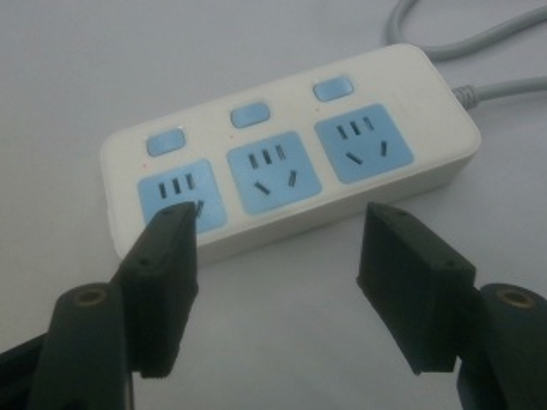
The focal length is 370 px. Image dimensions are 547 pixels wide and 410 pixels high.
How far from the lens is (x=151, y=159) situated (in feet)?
0.553

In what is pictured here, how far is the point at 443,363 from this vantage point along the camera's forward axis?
7.5 cm

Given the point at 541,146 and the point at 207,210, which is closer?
the point at 207,210

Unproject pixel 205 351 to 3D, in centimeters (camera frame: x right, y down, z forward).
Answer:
(-3.0, 6.5, 16.3)

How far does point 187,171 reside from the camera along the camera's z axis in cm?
16.5

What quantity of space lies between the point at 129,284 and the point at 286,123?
0.402 ft

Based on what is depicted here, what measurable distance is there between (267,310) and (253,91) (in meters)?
0.105

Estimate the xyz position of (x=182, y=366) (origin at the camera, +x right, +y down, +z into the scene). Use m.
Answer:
(-0.040, 0.071, 0.160)

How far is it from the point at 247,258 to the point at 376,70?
111mm

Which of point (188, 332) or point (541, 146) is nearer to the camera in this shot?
point (188, 332)

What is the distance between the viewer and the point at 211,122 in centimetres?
17.6

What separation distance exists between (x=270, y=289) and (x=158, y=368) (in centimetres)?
10.1

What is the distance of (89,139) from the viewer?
0.210 metres

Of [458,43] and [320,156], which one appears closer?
[320,156]

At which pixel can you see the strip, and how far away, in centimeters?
[288, 181], 16.1 centimeters

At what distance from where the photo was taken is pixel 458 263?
7.2cm

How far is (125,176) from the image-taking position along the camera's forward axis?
0.166 meters

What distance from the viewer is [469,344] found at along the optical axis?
70mm
